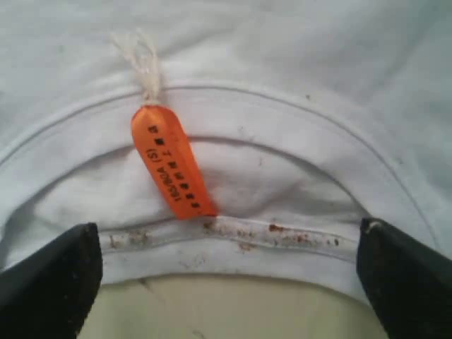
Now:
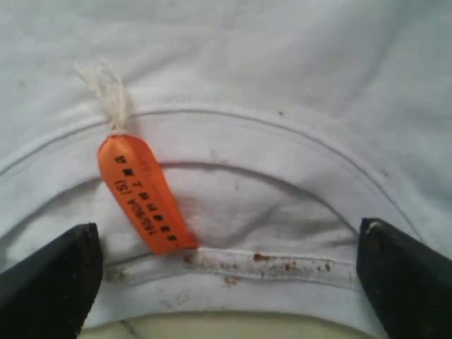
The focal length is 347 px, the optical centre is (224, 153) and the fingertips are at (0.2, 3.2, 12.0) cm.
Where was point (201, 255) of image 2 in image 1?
[219, 223]
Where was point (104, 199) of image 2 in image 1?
[135, 166]
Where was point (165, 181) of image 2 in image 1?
[192, 154]
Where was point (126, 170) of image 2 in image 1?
[157, 140]
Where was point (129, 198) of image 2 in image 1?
[159, 166]
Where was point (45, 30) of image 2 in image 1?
out of view
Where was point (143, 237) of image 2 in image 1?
[169, 203]
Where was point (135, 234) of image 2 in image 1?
[161, 200]
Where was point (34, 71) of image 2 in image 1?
[74, 37]
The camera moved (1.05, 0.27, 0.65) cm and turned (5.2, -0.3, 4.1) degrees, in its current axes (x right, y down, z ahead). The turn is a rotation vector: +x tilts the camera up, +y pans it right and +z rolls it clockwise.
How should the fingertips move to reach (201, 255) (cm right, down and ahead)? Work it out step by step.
Match in image 1: (219, 223)
Lens distortion: small
Corrected for the turn = (219, 223) rotated by (-5.2, 0.3, -4.1) degrees = (227, 257)
Shift in x = 227 − 201 = 26 px
Pixels from centre = 227 − 224 = 3 px
Depth = (focal length × move right − pixels from centre × move ahead) ÷ shift = (347 × 1.05 − 3 × 0.65) ÷ 26 = (364.35 − 1.95) ÷ 26 = 362.4 ÷ 26 = 13.9 cm
Right of the camera = (x − centre x) × depth ÷ focal length = (201 − 224) × 13.9 ÷ 347 = -0.9 cm
Down from the camera = (y − centre y) × depth ÷ focal length = (255 − 153) × 13.9 ÷ 347 = 4.1 cm
From the fingertips = (right, down, depth) − fingertips = (-0.9, 4.1, 13.9) − (0.2, 3.2, 12.0) = (-1.1, 0.9, 1.9) cm
Between the fingers? no
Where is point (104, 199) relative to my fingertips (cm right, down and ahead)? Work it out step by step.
Match in image 1: (135, 166)
Lens distortion: small
Corrected for the turn = (135, 166) rotated by (-5.2, 0.3, -4.1) degrees = (138, 204)
Shift in x = 138 − 104 = 34 px
Pixels from centre = 138 − 224 = -86 px
Depth = (focal length × move right − pixels from centre × move ahead) ÷ shift = (347 × 1.05 − (-86) × 0.65) ÷ 34 = (364.35 − (-55.9)) ÷ 34 = 420.25 ÷ 34 = 12.4 cm
Right of the camera = (x − centre x) × depth ÷ focal length = (104 − 224) × 12.4 ÷ 347 = -4.3 cm
Down from the camera = (y − centre y) × depth ÷ focal length = (199 − 153) × 12.4 ÷ 347 = 1.6 cm
From the fingertips = (right, down, depth) − fingertips = (-4.3, 1.6, 12.4) − (0.2, 3.2, 12.0) = (-4.5, -1.6, 0.4) cm
Between the fingers? maybe
